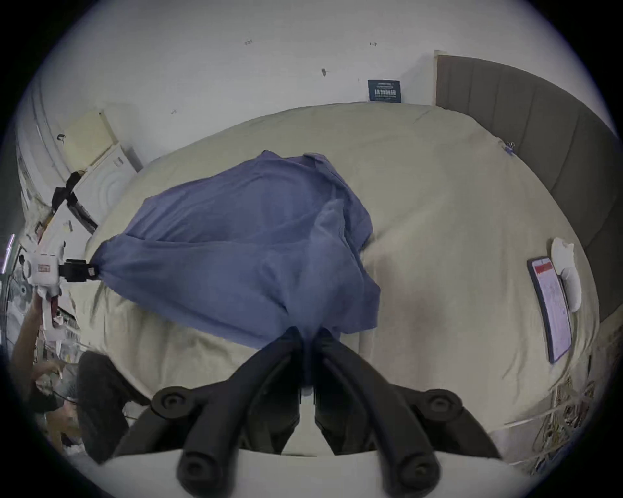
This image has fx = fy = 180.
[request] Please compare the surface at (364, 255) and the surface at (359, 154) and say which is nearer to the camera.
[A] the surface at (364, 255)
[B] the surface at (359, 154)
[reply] A
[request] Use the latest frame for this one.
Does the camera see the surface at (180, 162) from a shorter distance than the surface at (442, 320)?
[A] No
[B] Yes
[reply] A
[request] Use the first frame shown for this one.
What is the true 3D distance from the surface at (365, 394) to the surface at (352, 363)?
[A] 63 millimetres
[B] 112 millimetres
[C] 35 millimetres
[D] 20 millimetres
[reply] D
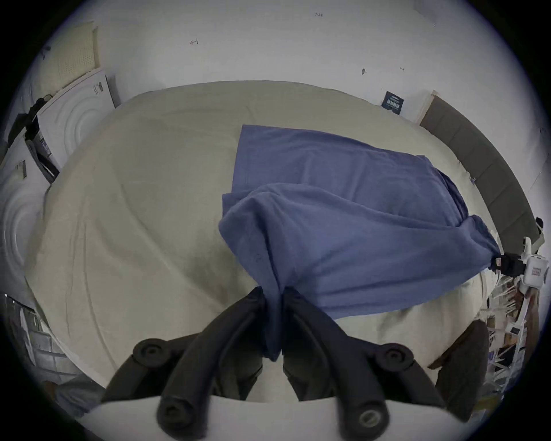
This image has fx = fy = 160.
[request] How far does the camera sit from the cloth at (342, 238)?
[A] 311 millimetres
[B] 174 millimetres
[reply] B
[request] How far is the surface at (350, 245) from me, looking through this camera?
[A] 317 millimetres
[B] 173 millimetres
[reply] B
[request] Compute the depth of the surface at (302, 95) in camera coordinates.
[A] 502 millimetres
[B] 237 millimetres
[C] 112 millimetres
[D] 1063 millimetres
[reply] A
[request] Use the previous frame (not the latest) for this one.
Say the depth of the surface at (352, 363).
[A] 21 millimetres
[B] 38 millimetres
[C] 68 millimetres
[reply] C
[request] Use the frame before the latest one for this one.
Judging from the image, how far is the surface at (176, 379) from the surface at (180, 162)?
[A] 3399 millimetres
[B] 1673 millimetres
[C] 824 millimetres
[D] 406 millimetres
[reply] C
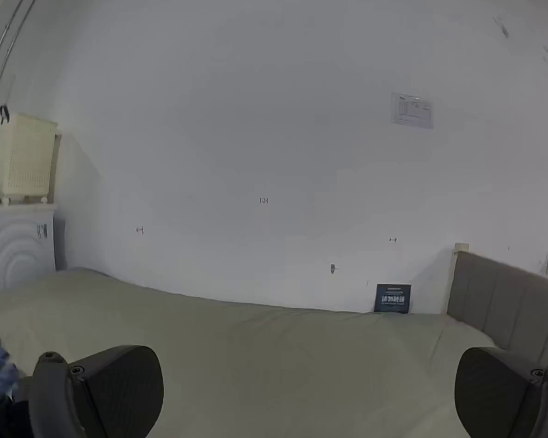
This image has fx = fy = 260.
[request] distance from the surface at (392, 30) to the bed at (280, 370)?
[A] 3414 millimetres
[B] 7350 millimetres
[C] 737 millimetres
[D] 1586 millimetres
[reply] D
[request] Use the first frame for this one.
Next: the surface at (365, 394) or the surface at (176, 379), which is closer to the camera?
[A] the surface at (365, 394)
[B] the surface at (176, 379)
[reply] A
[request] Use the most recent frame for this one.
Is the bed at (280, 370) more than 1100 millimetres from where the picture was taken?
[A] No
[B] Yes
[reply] A
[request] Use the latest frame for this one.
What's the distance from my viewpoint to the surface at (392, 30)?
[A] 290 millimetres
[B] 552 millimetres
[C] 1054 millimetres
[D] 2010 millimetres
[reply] C
